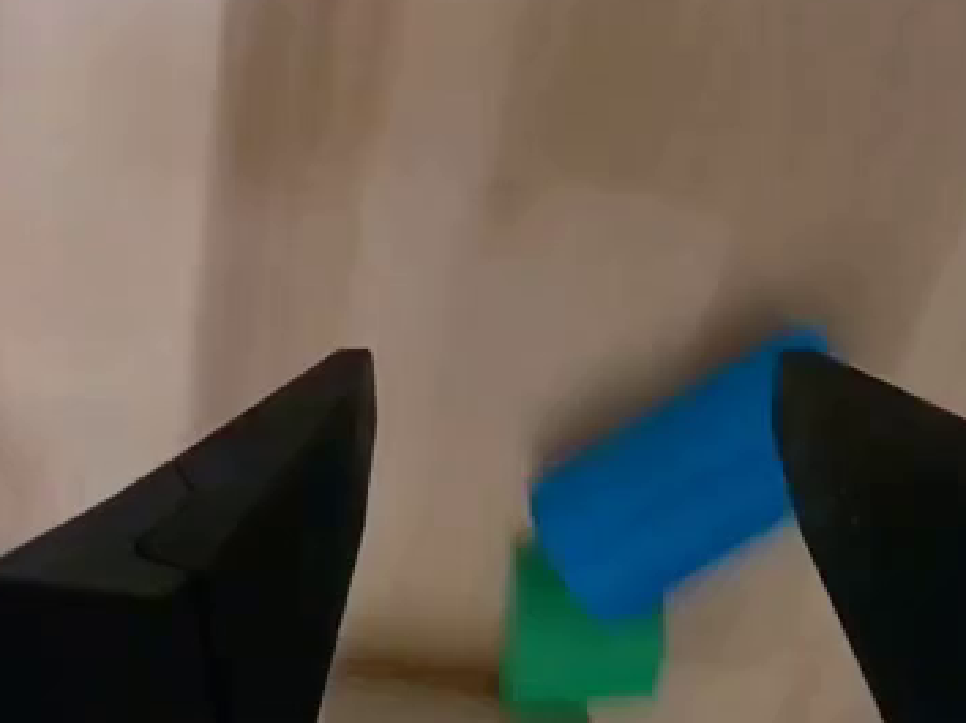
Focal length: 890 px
Measured at the fingertips, my distance to the blue cylinder is 6.0 cm.
Relative to where the jaws point in the wrist view, the green block at 577,658 is 8.6 cm down.
To be in line with the green block at 577,658, the fingertips should slide 0.8 cm to the right.
